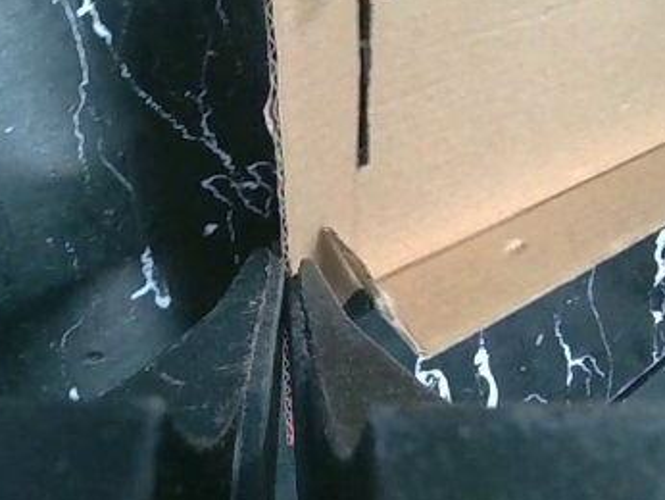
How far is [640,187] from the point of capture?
260 mm

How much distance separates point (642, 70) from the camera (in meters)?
0.25

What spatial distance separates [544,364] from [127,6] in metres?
0.20

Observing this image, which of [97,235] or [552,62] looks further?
[552,62]

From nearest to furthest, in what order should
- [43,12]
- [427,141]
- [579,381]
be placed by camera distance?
[43,12] < [427,141] < [579,381]

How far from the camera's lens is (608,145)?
25.8 centimetres

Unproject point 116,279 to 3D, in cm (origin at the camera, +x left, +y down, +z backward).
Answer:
(5.1, 0.7, -17.6)

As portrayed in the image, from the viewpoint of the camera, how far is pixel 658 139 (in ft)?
0.91

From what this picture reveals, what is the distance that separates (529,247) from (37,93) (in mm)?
149

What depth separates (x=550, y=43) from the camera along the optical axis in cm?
21.6

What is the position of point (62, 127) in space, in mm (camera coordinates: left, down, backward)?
(59, -27, -161)

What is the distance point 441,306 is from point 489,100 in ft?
0.19

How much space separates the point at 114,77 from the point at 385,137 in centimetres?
7.1

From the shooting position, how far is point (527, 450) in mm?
33

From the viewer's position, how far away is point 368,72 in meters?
0.18

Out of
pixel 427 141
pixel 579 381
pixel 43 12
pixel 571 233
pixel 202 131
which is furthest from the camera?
pixel 579 381

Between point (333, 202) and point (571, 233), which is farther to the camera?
point (571, 233)

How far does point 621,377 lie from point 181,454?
30.5 cm

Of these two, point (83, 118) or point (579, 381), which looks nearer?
point (83, 118)

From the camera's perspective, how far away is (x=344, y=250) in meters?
0.19

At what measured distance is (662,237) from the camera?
31.5 cm

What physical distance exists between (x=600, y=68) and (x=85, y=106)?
0.16 m

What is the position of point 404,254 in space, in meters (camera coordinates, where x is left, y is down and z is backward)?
(-0.020, 0.001, -0.220)
